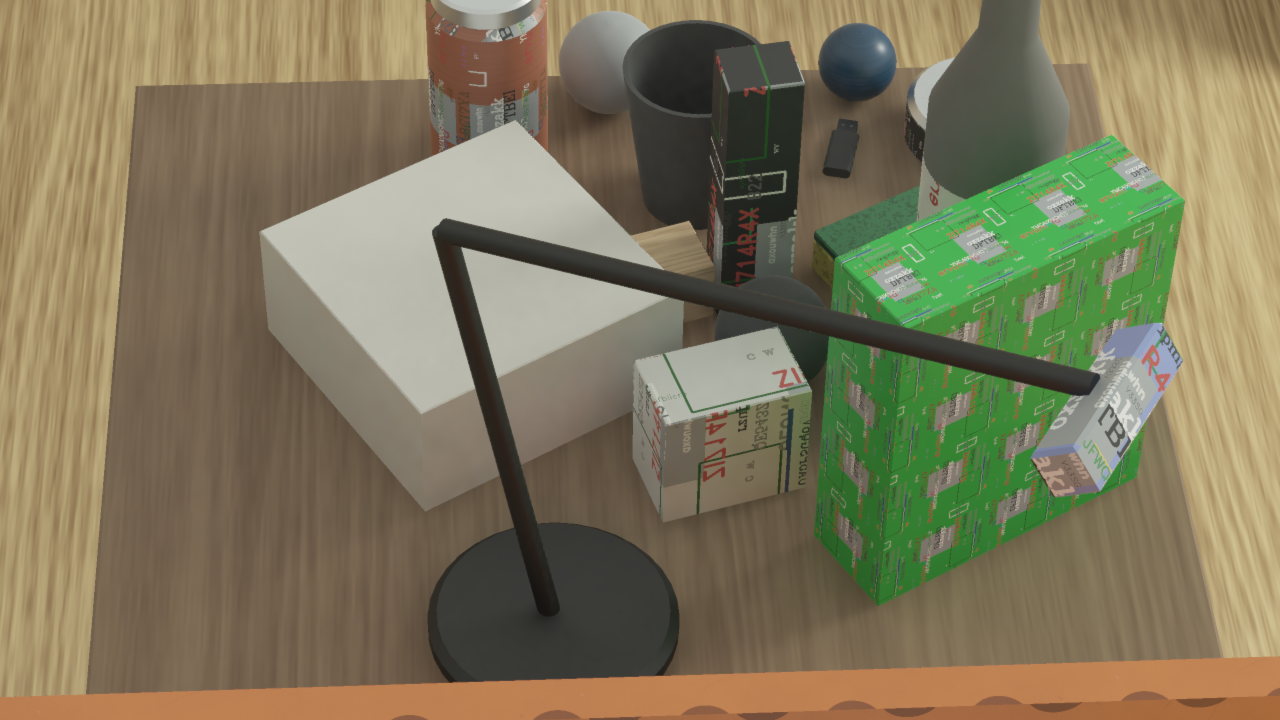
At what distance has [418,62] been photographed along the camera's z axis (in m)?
3.208

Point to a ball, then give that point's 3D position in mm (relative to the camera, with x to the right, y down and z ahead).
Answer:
(857,62), at (133, -182, 2042)

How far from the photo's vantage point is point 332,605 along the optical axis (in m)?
1.782

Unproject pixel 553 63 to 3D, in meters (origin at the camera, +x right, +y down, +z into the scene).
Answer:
(-0.083, -0.285, 3.209)

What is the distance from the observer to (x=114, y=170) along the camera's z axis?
3093 millimetres

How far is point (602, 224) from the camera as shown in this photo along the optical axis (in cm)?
188.0

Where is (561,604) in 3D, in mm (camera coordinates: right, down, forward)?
(-41, 129, 1761)

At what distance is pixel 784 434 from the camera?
180.9 centimetres

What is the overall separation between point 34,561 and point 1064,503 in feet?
3.881

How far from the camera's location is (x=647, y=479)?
183.8cm

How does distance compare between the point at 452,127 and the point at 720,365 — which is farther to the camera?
the point at 452,127

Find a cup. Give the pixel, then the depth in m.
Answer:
(662,121), 1.923 m

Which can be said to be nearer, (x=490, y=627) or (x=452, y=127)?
(x=490, y=627)

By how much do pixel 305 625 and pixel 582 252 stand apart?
12.58 inches

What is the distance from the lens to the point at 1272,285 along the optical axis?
3.006 m

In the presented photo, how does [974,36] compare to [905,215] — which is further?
[905,215]

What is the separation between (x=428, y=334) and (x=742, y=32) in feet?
0.957

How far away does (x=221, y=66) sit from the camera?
3.199m

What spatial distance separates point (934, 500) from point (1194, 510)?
1107 mm
